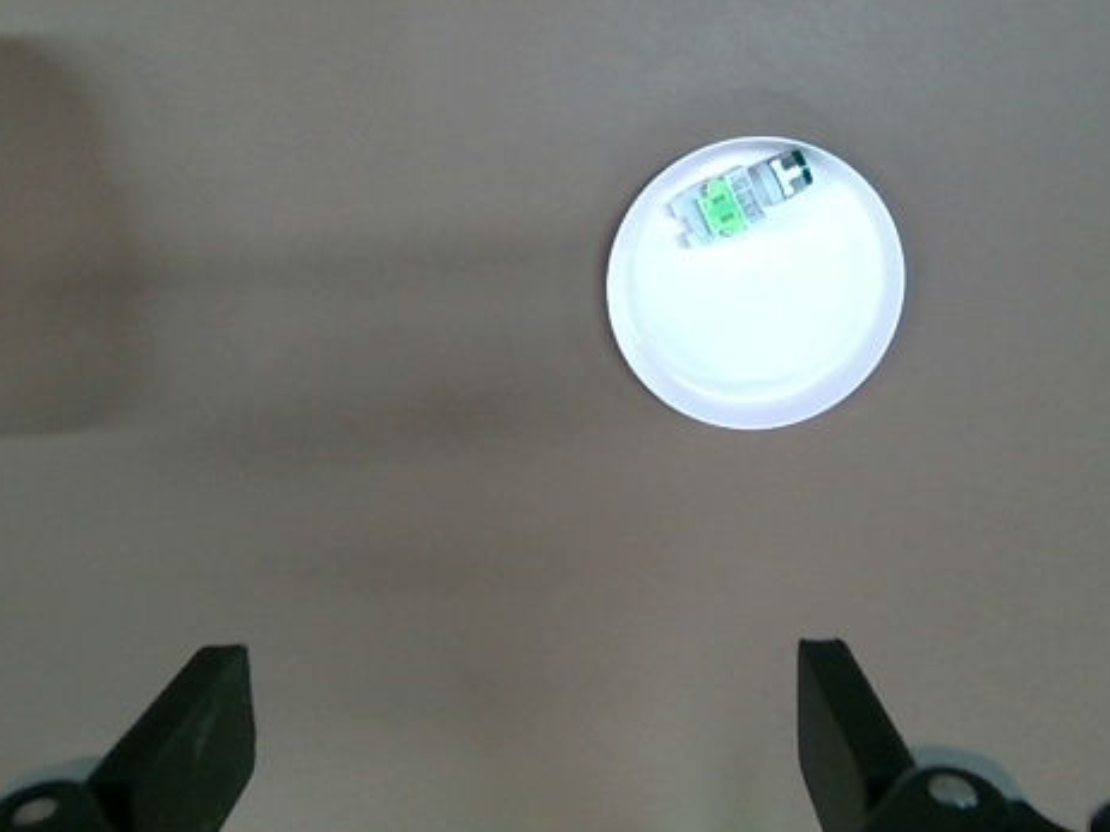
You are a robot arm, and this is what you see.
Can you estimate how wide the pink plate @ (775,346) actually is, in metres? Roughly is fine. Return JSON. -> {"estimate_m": 0.19}
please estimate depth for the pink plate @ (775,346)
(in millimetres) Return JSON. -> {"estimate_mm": 597}
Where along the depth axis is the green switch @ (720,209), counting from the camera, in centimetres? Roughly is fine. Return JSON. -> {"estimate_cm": 56}
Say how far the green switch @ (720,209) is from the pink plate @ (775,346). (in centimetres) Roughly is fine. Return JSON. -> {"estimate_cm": 10}
